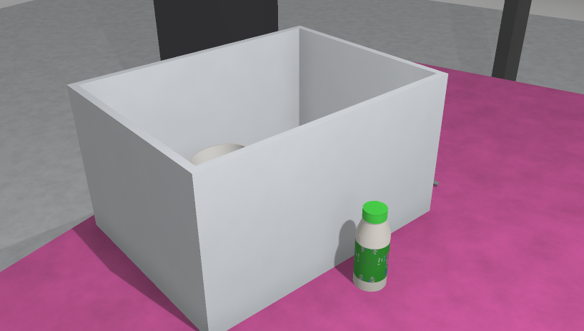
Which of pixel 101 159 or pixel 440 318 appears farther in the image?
pixel 101 159

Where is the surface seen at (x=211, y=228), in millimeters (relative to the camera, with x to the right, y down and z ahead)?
(-82, 64, 594)

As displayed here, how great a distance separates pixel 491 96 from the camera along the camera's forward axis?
4.160 ft

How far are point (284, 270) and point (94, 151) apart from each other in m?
0.290

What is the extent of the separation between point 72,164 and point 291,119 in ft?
6.373

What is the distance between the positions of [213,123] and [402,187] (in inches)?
12.34

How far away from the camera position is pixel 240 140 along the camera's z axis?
968mm

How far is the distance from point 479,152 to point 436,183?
160 mm

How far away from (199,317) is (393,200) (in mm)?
312

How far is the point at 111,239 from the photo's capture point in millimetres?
821

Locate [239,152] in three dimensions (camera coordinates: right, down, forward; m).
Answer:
(-0.053, -0.013, 0.586)

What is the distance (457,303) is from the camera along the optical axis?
0.709 m

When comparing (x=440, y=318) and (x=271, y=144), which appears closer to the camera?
(x=271, y=144)

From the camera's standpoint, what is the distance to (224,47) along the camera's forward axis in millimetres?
876

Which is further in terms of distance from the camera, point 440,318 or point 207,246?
point 440,318

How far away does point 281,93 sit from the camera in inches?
38.99

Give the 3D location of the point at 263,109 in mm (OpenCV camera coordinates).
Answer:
(-48, -94, 976)

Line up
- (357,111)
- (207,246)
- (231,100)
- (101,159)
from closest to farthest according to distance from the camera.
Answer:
(207,246) → (357,111) → (101,159) → (231,100)

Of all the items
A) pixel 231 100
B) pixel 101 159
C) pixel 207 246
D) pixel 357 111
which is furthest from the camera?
pixel 231 100

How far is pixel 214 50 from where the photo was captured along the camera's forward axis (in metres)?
0.866

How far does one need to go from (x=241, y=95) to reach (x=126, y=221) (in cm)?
29.6

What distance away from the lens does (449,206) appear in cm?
89.4

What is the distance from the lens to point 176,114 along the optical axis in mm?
864
